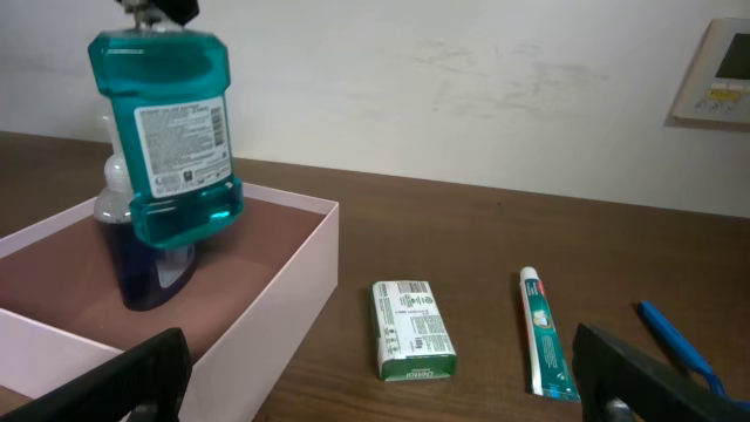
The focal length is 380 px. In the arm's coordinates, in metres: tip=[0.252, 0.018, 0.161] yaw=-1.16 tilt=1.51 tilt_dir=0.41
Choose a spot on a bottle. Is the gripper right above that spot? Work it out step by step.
Bottle: pixel (159, 63)
Going straight down, the gripper lands: below the image
Error right in the image ≈ -0.119 m
Error up in the image ≈ 0.149 m
Image right, in the arm's axes = (cos(yaw), sin(yaw)) = (cos(-1.16), sin(-1.16)) = (0.399, -0.917)
Image up, in the arm's axes = (-sin(yaw), cos(yaw)) = (0.917, 0.399)
Move = error right × image right + error up × image up = -0.119 × (0.399, -0.917) + 0.149 × (0.917, 0.399) = (0.089, 0.169) m
Goal = tip + move = (0.252, 0.018) + (0.089, 0.169) = (0.341, 0.187) m
Distance to move = √(0.089² + 0.169²) = 0.191 m
Lined up (within 0.02 m)? 0.191 ≥ 0.02, so no
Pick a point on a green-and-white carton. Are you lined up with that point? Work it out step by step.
Green-and-white carton: pixel (415, 347)
Going straight down, the gripper lands: below the image
Error right in the image ≈ 0.041 m
Error up in the image ≈ 0.133 m
Image right, in the arm's axes = (cos(yaw), sin(yaw)) = (cos(-1.16), sin(-1.16)) = (0.399, -0.917)
Image up, in the arm's axes = (-sin(yaw), cos(yaw)) = (0.917, 0.399)
Move = error right × image right + error up × image up = 0.041 × (0.399, -0.917) + 0.133 × (0.917, 0.399) = (0.138, 0.015) m
Goal = tip + move = (0.252, 0.018) + (0.138, 0.015) = (0.390, 0.033) m
Distance to move = √(0.138² + 0.015²) = 0.139 m
Lined up (within 0.02 m)? 0.139 ≥ 0.02, so no
